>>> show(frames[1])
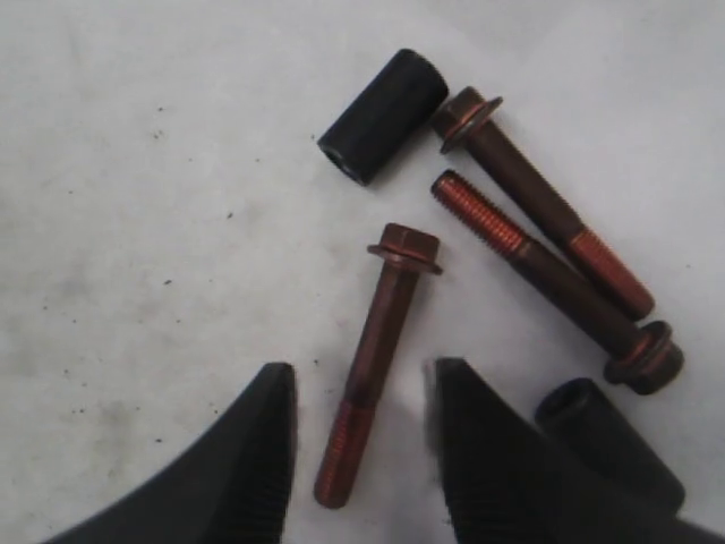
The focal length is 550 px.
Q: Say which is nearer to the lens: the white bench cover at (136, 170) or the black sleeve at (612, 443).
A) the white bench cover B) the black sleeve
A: B) the black sleeve
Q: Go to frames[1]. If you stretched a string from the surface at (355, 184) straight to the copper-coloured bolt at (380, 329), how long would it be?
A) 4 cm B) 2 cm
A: A) 4 cm
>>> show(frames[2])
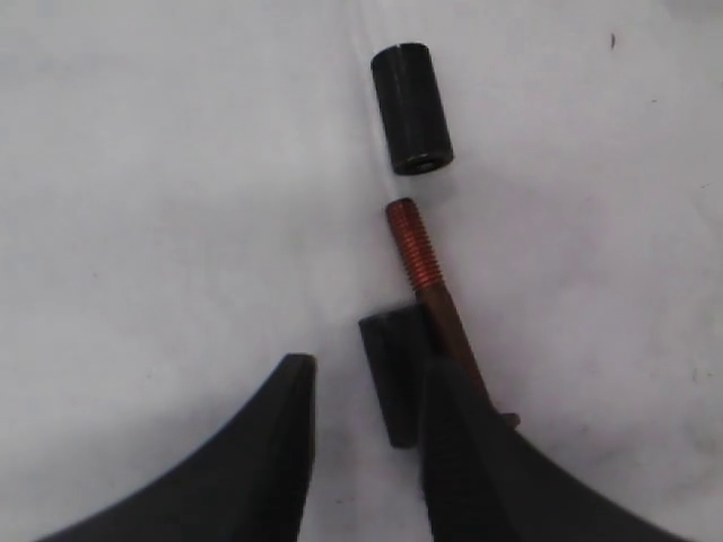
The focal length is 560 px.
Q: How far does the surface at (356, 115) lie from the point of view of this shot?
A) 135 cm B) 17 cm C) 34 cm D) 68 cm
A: B) 17 cm
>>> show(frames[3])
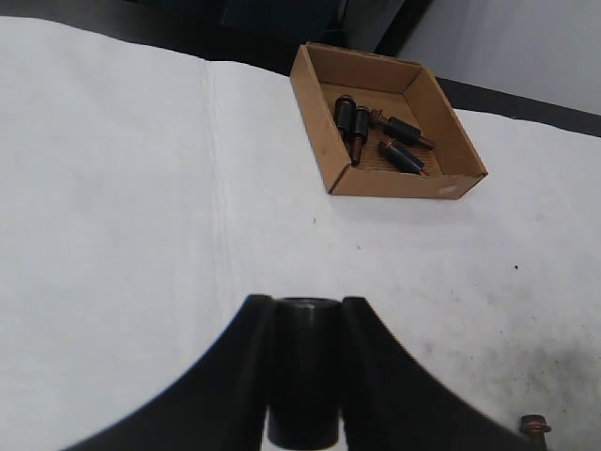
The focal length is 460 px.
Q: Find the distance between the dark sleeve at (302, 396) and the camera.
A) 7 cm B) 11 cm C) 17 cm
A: B) 11 cm
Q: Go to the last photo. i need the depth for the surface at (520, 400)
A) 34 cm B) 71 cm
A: A) 34 cm
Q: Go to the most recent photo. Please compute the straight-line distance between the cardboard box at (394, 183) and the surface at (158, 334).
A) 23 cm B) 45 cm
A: A) 23 cm
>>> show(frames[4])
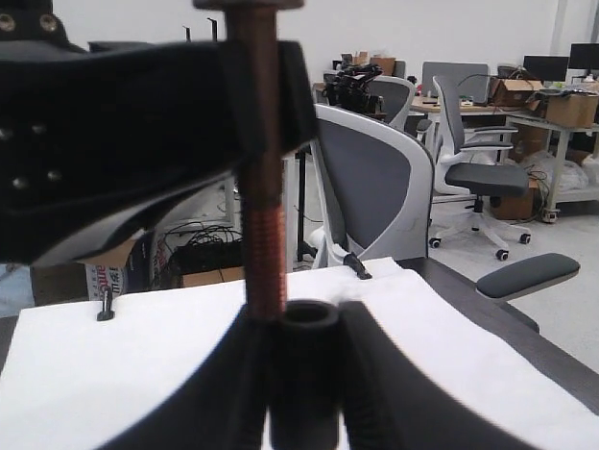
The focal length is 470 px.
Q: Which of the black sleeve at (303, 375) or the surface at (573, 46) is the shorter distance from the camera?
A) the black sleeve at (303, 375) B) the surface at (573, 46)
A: A) the black sleeve at (303, 375)
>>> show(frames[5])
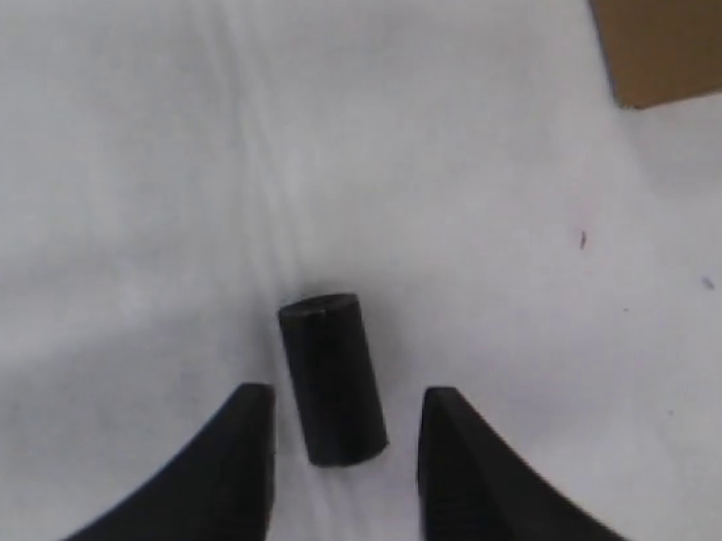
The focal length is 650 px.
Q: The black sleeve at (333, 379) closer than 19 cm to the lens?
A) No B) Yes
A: B) Yes
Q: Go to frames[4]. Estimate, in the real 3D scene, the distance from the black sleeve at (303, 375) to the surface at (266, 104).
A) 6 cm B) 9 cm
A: A) 6 cm
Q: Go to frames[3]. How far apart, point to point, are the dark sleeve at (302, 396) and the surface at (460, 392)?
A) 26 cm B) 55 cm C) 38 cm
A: A) 26 cm
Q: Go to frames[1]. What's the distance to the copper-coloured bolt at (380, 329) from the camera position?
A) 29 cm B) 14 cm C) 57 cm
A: B) 14 cm
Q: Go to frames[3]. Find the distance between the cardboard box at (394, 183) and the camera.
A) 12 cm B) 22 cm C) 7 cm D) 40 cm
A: D) 40 cm
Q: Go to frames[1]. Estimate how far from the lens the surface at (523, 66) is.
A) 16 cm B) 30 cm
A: A) 16 cm
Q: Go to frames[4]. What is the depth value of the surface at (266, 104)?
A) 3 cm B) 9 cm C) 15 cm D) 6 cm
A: B) 9 cm
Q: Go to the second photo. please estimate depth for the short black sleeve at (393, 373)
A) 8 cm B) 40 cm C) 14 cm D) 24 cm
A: C) 14 cm
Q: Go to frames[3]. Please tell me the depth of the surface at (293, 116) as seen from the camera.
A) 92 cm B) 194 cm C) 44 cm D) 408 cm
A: C) 44 cm
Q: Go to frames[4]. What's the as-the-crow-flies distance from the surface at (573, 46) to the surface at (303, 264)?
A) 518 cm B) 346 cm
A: A) 518 cm
